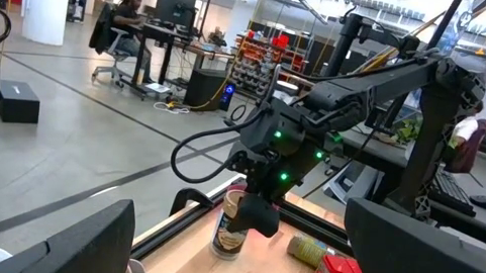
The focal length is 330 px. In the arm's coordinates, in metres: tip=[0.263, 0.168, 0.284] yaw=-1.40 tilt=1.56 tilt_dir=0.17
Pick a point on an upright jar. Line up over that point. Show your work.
Upright jar: pixel (229, 225)
Where the gripper would land: below the picture
Error right in the picture: about 0.082 m
Error up in the picture: about 0.372 m
Picture right, in the arm's axes = (cos(yaw), sin(yaw)) = (cos(-1.40), sin(-1.40)) = (0.170, -0.985)
Picture up, in the arm's axes = (-sin(yaw), cos(yaw)) = (0.985, 0.170)
Move = error right * picture right + error up * picture up = 0.082 * (0.170, -0.985) + 0.372 * (0.985, 0.170) = (0.380, -0.018) m
Goal = tip + move = (0.263, 0.168) + (0.380, -0.018) = (0.643, 0.150) m
Length of the move = sqrt(0.380^2 + (-0.018)^2) = 0.380 m
Lined up before the move (within 0.02 m)? 0.380 >= 0.02, so no
